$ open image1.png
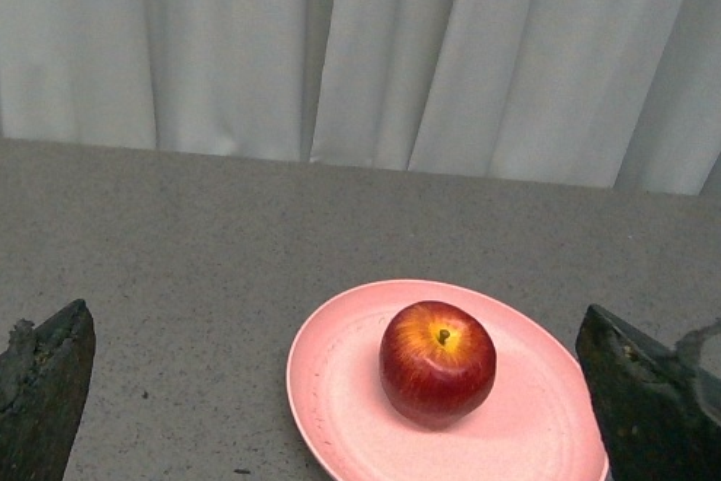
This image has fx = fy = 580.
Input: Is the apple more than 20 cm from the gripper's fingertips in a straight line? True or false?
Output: true
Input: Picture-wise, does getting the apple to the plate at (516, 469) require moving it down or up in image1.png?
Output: down
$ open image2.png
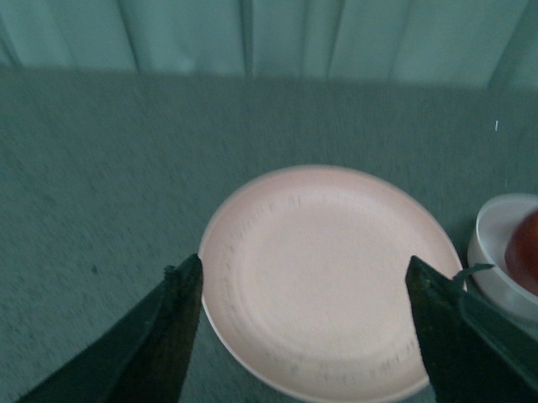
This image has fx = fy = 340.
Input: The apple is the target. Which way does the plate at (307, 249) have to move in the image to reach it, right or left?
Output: right
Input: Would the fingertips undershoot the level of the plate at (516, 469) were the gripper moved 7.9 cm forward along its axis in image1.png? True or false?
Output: true
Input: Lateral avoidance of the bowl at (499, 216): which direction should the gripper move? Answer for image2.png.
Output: left
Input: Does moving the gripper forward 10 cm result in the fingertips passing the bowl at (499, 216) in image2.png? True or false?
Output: false
